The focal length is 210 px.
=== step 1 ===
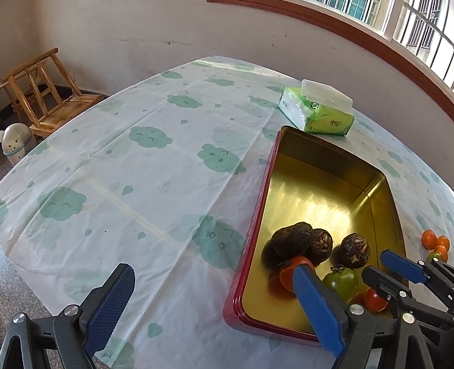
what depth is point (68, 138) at ~25.5 centimetres
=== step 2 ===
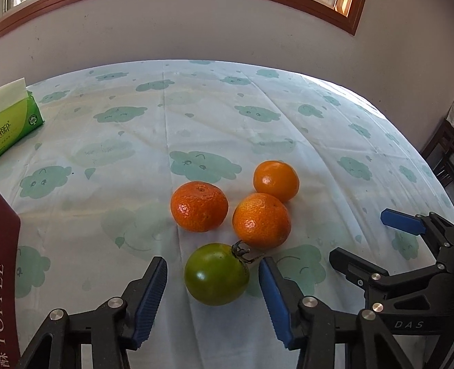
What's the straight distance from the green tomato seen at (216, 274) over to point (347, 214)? ~15.8 centimetres
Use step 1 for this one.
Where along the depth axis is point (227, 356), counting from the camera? ~12.4 centimetres
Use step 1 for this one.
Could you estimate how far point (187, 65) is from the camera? ~52.4 centimetres
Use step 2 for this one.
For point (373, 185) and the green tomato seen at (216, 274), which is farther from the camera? point (373, 185)
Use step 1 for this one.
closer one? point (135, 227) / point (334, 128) point (135, 227)
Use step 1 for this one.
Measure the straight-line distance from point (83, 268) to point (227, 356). ~14.6 centimetres
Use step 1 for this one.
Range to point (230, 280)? ~16.9 centimetres
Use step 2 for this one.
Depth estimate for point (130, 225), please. ~14.1 centimetres
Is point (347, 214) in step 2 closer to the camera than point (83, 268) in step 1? no
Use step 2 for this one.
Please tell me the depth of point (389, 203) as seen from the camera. ~22.1 centimetres
